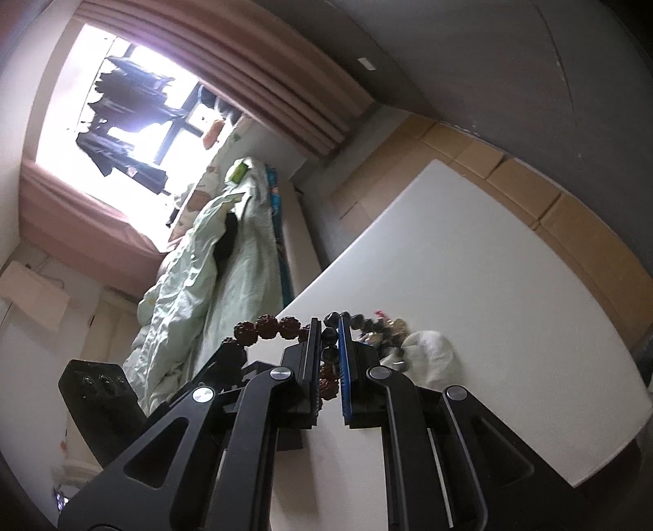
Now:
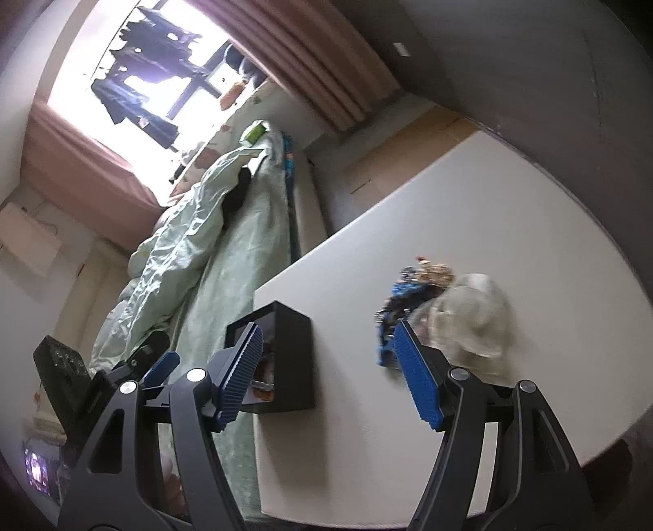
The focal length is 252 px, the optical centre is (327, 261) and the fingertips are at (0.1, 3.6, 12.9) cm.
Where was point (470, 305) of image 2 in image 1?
[421, 363]
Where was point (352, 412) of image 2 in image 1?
[330, 452]
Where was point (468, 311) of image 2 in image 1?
[420, 367]
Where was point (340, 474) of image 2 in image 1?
[327, 503]
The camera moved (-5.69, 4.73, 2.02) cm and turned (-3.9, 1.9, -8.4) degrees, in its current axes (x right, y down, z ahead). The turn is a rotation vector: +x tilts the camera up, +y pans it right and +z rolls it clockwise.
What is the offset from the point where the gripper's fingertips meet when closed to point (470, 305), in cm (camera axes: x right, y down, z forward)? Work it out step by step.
Match in image 1: (421, 363)
Lens distortion: too large to triangulate
Depth ≈ 18.2 cm
Right of the camera ≈ 11.9 cm
Down from the camera ≈ 3.7 cm
Offset = (right, down, depth) − fingertips = (11.9, 3.7, 18.2) − (0.1, 3.6, 12.9) = (11.8, 0.1, 5.3) cm
Is that point where the fingertips would close? no
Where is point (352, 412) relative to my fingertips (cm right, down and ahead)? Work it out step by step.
Match in image 1: (330, 452)
Lens distortion: too large to triangulate
Depth ≈ 21.2 cm
Right of the camera ≈ 2.4 cm
Down from the camera ≈ 14.7 cm
Offset = (right, down, depth) − fingertips = (2.4, 14.7, 21.2) − (0.1, 3.6, 12.9) = (2.3, 11.1, 8.3) cm
Is that point where the fingertips would close? no
